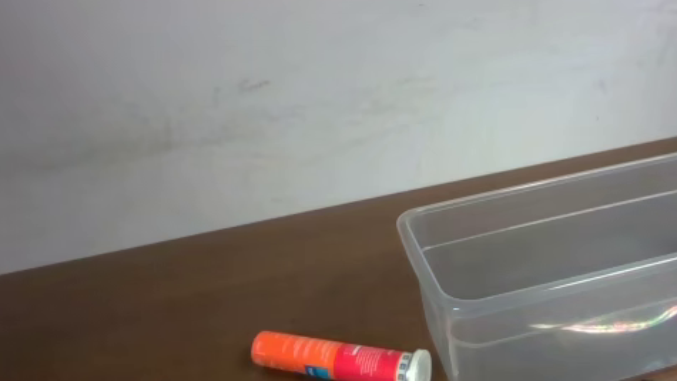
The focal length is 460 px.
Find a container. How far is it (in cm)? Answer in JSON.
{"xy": [605, 273], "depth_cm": 26.5}
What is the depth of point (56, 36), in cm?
49.3
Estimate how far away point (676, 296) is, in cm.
28.9
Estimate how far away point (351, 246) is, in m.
0.533
